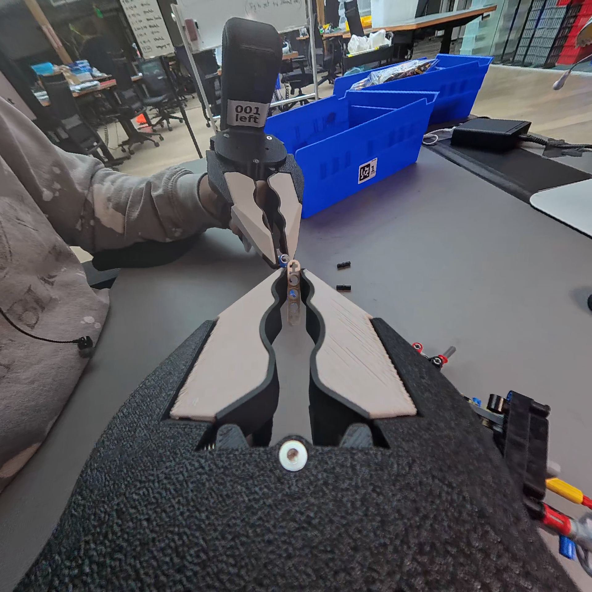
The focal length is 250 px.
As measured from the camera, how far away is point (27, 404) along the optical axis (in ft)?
0.685

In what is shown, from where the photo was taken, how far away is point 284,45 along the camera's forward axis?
2.314 metres

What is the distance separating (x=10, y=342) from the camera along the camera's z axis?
0.708ft

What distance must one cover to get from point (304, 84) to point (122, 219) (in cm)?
426.5

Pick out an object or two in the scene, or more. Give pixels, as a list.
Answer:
- blue pin (282, 259)

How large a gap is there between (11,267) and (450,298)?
41.9 cm

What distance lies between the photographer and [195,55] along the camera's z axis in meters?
2.114

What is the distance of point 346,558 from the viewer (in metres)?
0.039

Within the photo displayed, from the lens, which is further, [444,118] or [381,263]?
[444,118]

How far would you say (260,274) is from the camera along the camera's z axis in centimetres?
31.8

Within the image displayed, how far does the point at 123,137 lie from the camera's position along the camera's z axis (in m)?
4.182

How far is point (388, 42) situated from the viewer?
1962 mm

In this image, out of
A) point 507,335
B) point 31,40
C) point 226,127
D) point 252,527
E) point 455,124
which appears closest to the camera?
point 252,527

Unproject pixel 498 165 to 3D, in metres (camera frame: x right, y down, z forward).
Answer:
(0.333, -0.214, 0.409)

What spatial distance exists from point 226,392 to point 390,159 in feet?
1.552

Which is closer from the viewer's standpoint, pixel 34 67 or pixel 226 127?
pixel 226 127

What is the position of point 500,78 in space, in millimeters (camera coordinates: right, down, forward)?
(2830, -3004, 3430)

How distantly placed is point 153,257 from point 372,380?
15.05 inches
